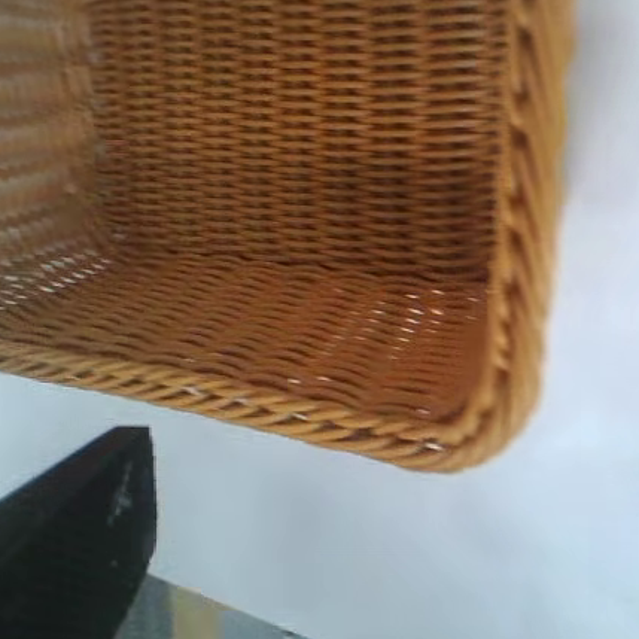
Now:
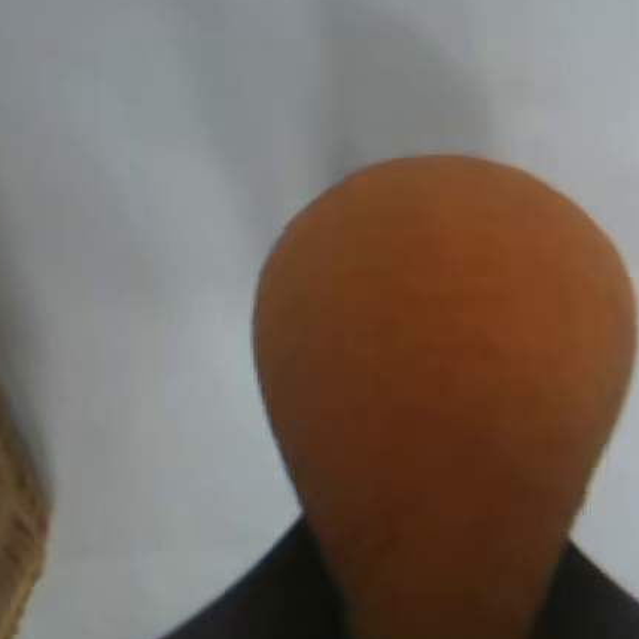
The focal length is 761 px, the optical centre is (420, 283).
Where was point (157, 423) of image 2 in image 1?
out of view
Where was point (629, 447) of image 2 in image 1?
out of view
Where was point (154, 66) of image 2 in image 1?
out of view
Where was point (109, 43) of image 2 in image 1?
out of view
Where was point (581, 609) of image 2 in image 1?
on the gripper
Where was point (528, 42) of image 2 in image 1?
out of view
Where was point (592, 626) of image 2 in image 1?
on the gripper
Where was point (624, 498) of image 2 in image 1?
out of view
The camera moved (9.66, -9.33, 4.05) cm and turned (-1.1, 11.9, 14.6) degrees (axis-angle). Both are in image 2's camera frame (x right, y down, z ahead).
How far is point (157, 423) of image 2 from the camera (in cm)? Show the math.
In image 1: out of view, so can't triangulate
Depth by eye ≈ 22.3 cm
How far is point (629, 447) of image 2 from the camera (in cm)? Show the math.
In image 1: out of view, so can't triangulate
Depth by eye ≈ 19.9 cm
